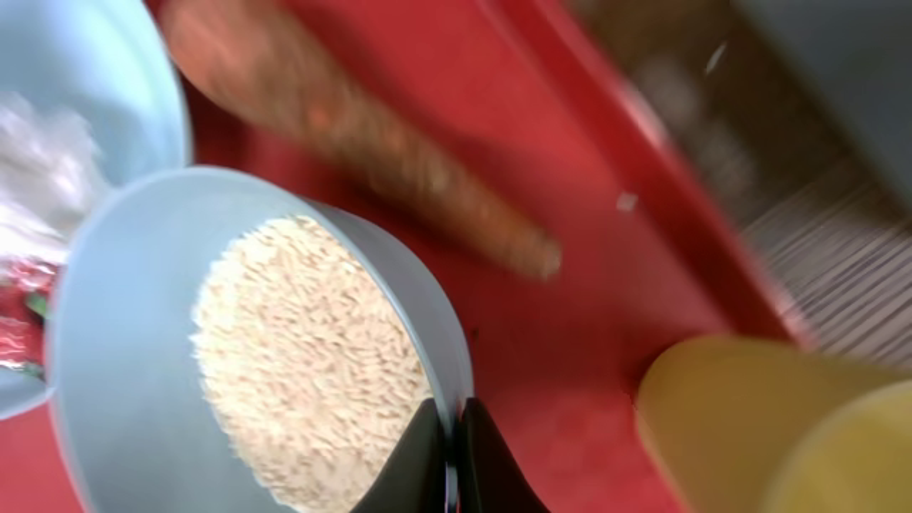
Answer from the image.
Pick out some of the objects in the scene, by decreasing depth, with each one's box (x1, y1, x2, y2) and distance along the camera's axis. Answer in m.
red tray: [0, 0, 798, 513], 0.167 m
white plastic wrapper: [0, 94, 110, 281], 0.146 m
orange carrot: [162, 0, 561, 278], 0.130 m
white rice: [192, 217, 430, 513], 0.130 m
yellow cup: [637, 336, 912, 513], 0.112 m

